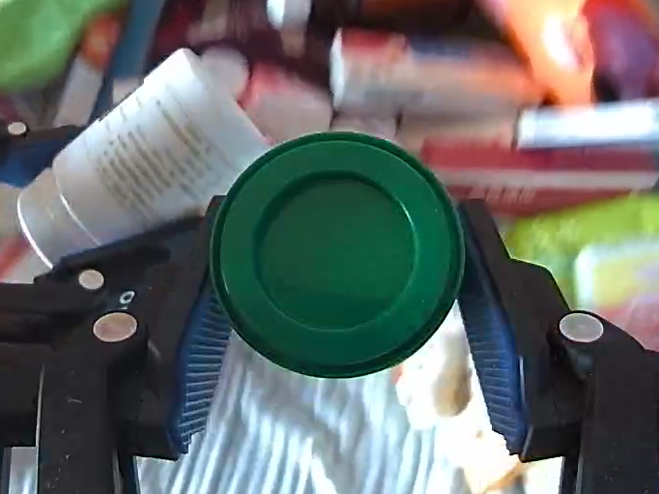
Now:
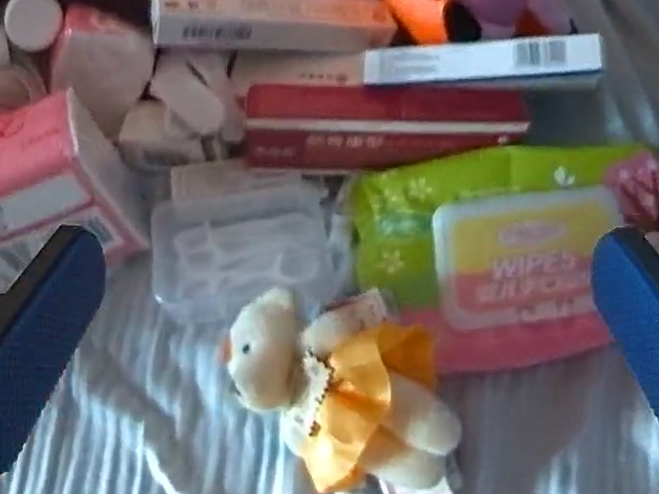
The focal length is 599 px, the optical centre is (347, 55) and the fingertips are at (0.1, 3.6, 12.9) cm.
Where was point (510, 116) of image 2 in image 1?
[642, 172]
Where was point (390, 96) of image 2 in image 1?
[542, 153]
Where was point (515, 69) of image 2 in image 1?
[646, 130]
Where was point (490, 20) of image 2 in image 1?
[624, 87]
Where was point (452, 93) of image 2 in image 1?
[595, 152]
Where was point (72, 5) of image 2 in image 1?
[259, 64]
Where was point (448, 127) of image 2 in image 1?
[591, 181]
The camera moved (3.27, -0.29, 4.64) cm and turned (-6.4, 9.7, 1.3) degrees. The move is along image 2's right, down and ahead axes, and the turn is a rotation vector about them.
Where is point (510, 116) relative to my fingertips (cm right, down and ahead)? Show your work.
Same point in image 1: (642, 172)
Lens distortion: too large to triangulate
Depth by eye ≈ 27.9 cm
Right of the camera ≈ 7.8 cm
Down from the camera ≈ 2.9 cm
From the fingertips = (right, down, depth) − fingertips = (7.8, 2.9, 27.9) − (0.1, 3.6, 12.9) = (7.7, -0.7, 15.0) cm
If I closed now, would that point be between the fingertips? no
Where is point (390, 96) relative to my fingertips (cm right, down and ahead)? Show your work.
Same point in image 1: (542, 153)
Lens distortion: too large to triangulate
Depth by eye ≈ 28.2 cm
Right of the camera = (x − centre x) × depth / focal length = (390 − 347) × 28.2 / 599 = 2.0 cm
Down from the camera = (y − centre y) × depth / focal length = (96 − 55) × 28.2 / 599 = 1.9 cm
From the fingertips = (right, down, depth) − fingertips = (2.0, 1.9, 28.2) − (0.1, 3.6, 12.9) = (1.9, -1.7, 15.3) cm
If I closed now, would that point be between the fingertips? no
